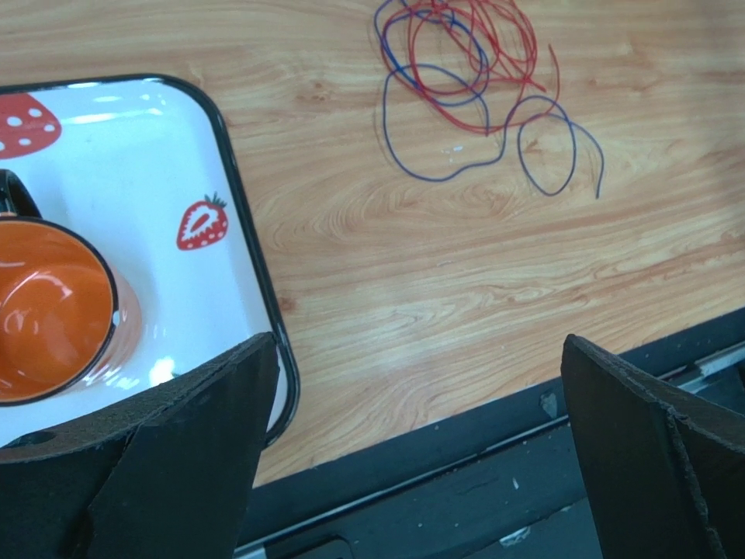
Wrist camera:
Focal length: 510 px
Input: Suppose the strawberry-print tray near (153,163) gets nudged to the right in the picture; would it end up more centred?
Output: yes
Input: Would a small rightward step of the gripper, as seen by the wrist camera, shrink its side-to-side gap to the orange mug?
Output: no
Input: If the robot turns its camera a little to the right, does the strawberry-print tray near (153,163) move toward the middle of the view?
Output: no
